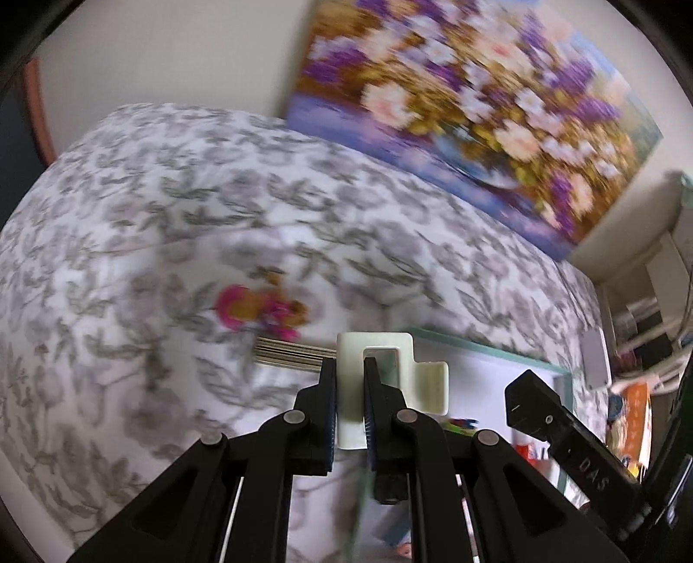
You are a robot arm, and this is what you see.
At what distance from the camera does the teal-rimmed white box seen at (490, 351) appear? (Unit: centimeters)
25.2 centimeters
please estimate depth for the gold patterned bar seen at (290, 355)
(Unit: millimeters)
215 millimeters
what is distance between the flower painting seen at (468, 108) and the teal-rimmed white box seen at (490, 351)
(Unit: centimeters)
33.2 centimeters
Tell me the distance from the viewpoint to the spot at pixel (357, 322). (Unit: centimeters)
25.9 centimeters
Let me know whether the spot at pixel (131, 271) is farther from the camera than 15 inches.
no
